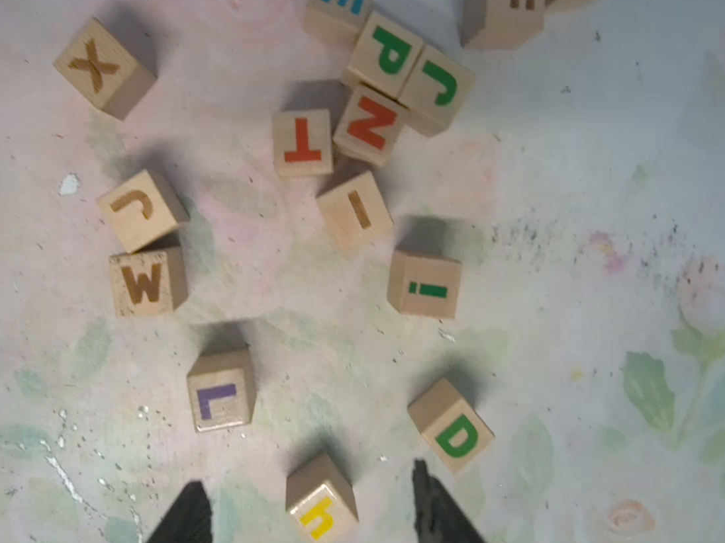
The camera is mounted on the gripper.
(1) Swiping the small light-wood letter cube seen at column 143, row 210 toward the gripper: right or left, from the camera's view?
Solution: right
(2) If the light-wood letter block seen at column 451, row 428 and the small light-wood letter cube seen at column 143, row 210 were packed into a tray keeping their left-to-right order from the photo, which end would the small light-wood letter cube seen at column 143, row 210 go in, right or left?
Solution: left
